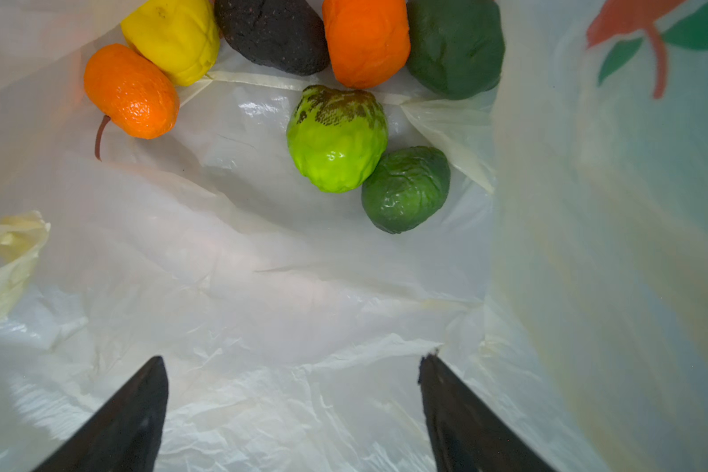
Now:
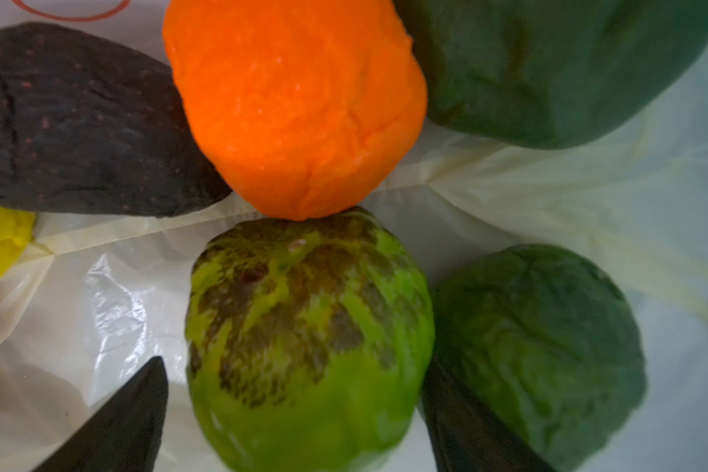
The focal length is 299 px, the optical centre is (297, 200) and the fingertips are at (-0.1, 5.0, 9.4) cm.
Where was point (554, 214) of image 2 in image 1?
[446, 135]
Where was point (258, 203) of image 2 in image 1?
[339, 71]
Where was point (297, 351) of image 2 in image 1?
[345, 111]
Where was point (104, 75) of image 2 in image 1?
[297, 2]
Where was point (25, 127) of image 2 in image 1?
[265, 11]
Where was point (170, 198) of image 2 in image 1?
[301, 61]
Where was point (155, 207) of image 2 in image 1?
[293, 63]
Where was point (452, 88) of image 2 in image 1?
[420, 60]
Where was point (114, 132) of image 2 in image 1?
[296, 25]
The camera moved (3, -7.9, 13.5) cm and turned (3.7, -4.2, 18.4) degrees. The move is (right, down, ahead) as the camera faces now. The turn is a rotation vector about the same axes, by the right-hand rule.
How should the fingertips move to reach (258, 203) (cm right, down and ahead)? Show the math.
Same point in image 1: (339, 71)
Lens distortion: small, but non-square pixels can throw off triangulation
Depth by eye ≈ 7.7 cm
Right of the camera = (x - centre x) × depth / focal length = (258 - 297) × 7.7 / 299 = -1.0 cm
Down from the camera = (y - centre y) × depth / focal length = (203 - 200) × 7.7 / 299 = 0.1 cm
From the fingertips = (right, down, depth) - fingertips = (-1.0, 0.1, 7.7) - (-0.1, 5.0, 9.4) = (-0.9, -4.9, -1.7) cm
Between the fingers? no
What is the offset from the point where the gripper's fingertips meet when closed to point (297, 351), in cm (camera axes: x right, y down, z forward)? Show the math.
Same point in image 1: (345, 111)
Lens distortion: small, but non-square pixels can throw off triangulation
Depth by eye ≈ 6.3 cm
Right of the camera ≈ 0.0 cm
Down from the camera ≈ 3.0 cm
From the fingertips = (right, down, depth) - fingertips = (0.0, 3.0, 6.3) - (-0.1, 5.0, 9.4) = (0.1, -2.0, -3.1) cm
Between the fingers? no
